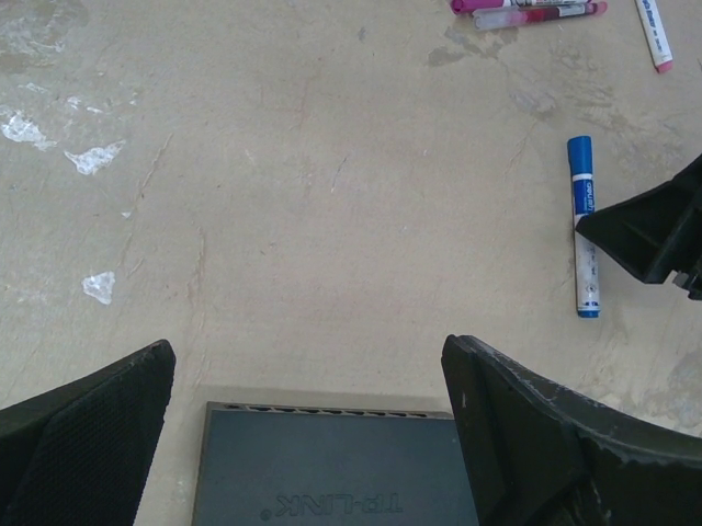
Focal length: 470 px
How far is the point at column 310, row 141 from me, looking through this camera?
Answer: 30.2 cm
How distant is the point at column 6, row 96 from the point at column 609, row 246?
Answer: 38.3 cm
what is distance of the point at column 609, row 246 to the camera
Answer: 33.6 cm
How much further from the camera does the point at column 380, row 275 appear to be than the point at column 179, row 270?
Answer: 4.7 cm
